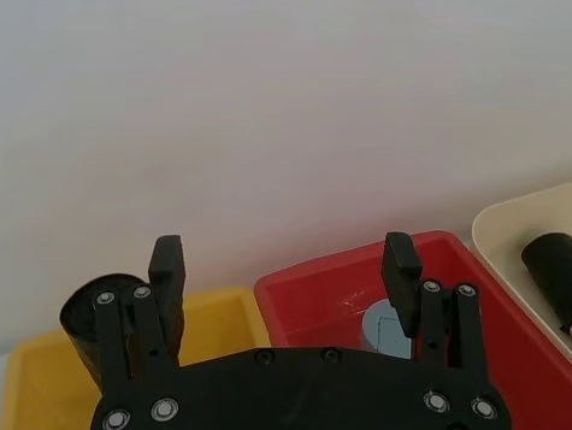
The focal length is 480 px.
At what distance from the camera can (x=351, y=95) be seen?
0.37m

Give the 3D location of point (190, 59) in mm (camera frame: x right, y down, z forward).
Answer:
(-64, -104, 312)

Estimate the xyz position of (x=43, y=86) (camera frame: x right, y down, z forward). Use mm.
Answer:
(-158, -84, 302)

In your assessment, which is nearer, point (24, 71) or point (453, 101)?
point (24, 71)

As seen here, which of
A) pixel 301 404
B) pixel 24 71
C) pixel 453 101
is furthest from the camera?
pixel 453 101

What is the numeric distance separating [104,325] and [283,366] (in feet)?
0.18

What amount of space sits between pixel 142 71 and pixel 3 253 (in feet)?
0.62

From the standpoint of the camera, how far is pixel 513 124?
0.45 m

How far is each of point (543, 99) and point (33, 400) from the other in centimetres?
50.2

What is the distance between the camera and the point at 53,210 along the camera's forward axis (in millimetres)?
359

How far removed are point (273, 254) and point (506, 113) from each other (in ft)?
0.83

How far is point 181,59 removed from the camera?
31.1 centimetres

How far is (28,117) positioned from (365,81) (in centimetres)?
24.4

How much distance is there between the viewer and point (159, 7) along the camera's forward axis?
11.32 inches

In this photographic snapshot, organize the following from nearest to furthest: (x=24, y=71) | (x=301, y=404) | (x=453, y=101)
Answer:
(x=301, y=404), (x=24, y=71), (x=453, y=101)

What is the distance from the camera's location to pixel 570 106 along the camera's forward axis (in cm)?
45.9

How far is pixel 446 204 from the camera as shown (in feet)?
1.58

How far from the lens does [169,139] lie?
0.34m

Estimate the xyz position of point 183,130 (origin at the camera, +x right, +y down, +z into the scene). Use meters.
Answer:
(-0.075, -0.062, 0.343)

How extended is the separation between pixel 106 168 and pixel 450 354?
28.8cm

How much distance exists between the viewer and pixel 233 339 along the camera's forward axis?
0.41 m

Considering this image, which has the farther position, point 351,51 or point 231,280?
point 231,280

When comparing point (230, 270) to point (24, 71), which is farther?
point (230, 270)
